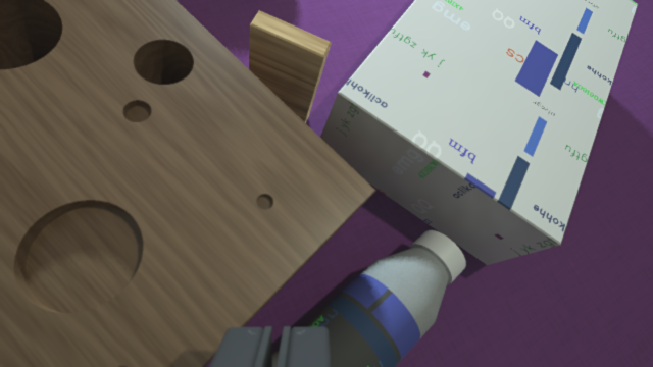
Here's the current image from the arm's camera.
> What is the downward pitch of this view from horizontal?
65 deg
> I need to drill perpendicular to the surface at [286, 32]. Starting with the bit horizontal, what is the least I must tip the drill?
89 deg
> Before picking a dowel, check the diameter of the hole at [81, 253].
4.0 cm
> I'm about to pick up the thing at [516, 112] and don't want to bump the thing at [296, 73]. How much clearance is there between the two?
1.5 cm
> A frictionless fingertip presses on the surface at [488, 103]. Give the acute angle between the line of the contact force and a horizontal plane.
90 deg
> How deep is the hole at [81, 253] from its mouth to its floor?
0.7 cm
